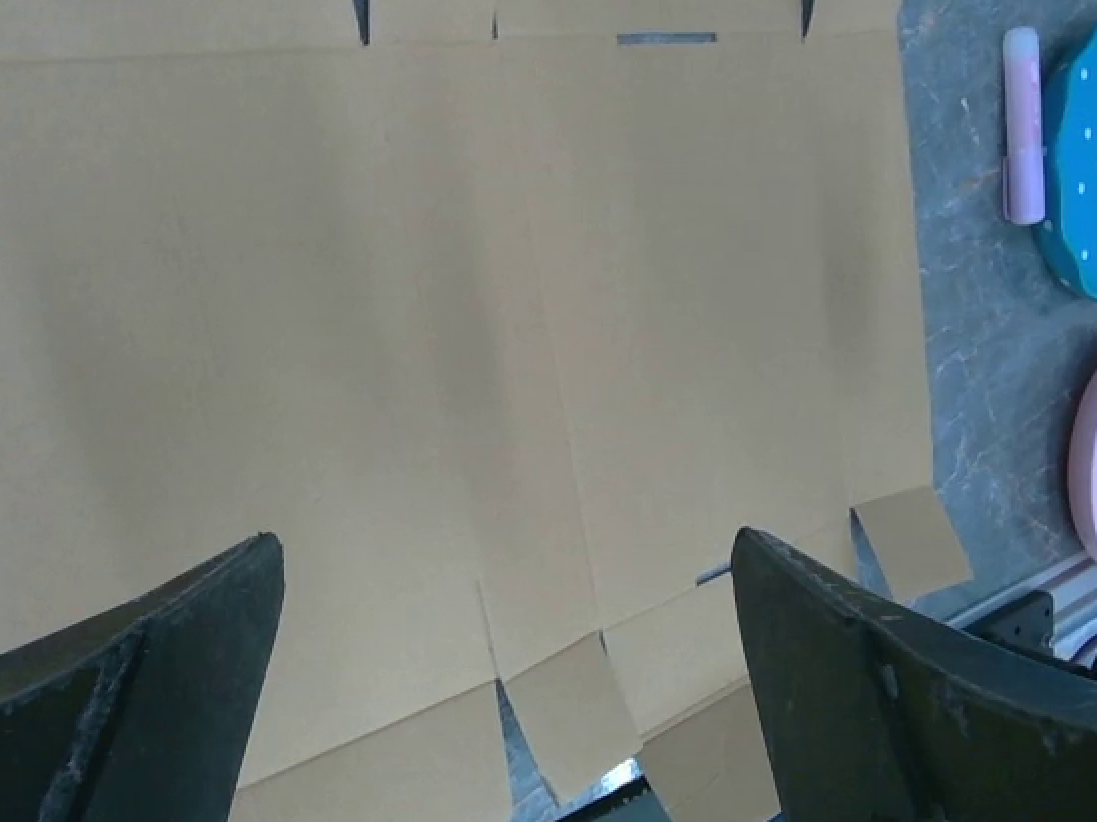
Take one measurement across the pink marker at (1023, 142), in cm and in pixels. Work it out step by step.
Real size: about 11.8 cm
Endpoints: (1023, 29), (1023, 225)
Size in the image = 225 - 29 = 196 px
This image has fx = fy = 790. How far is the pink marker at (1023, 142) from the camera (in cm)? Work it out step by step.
Depth = focal length * real size / size in the image = 790 * 11.8 / 196 = 47.6 cm
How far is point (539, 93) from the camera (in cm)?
32.2
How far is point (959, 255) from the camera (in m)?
0.484
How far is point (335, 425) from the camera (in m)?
0.293
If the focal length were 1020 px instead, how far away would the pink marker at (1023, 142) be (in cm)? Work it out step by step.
Depth = focal length * real size / size in the image = 1020 * 11.8 / 196 = 61.4 cm
